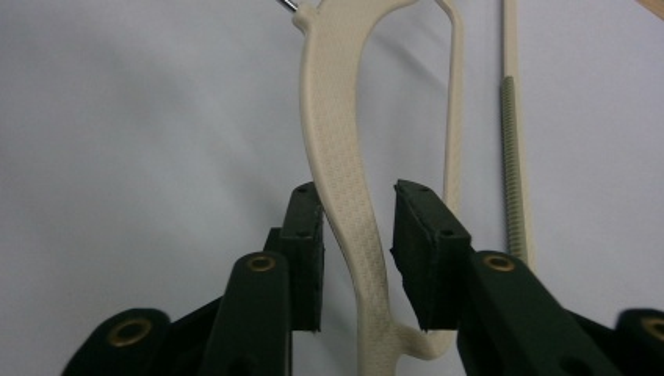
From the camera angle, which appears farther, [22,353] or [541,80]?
[541,80]

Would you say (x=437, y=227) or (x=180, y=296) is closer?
(x=437, y=227)

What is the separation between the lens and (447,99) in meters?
0.179

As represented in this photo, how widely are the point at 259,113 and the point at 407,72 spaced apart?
8.4 centimetres

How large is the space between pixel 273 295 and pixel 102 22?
17.1 cm

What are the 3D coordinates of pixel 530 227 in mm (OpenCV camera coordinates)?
(89, 18, 152)

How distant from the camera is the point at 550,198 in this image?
0.162m

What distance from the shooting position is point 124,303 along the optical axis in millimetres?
109

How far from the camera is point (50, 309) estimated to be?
0.105 m

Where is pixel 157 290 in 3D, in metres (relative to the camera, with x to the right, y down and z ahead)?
(-0.058, 0.034, 0.113)

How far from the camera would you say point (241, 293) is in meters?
0.061

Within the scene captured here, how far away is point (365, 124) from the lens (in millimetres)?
161

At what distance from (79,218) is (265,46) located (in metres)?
0.113

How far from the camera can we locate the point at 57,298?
0.107 metres

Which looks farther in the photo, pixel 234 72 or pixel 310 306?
pixel 234 72

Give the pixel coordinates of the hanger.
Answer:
[337, 116]

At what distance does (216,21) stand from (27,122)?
0.312ft

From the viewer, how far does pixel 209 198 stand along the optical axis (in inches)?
5.15
